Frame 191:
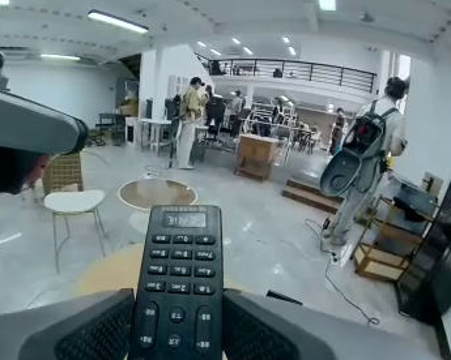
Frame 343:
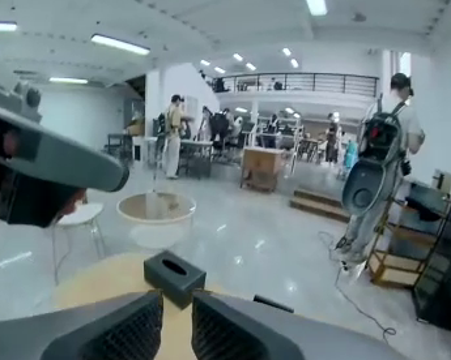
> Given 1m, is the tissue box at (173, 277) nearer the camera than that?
yes
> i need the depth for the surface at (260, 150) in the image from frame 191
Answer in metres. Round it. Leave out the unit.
3.6
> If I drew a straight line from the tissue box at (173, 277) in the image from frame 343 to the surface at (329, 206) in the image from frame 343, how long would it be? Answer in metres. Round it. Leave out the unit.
3.1
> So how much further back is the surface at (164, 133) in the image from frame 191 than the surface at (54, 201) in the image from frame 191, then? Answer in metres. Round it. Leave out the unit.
3.8
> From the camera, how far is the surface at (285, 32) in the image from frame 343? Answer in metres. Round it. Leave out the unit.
3.1
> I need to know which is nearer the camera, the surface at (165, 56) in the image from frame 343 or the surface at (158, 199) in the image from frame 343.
surface at (158, 199) in the image from frame 343
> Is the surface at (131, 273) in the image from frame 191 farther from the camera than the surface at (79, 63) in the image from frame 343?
no
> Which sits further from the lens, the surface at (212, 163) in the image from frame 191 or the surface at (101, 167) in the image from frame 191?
surface at (212, 163) in the image from frame 191
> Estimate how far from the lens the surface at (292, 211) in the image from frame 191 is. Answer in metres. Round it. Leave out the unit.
2.7
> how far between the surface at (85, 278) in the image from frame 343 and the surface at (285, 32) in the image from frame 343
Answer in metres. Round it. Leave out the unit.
4.3
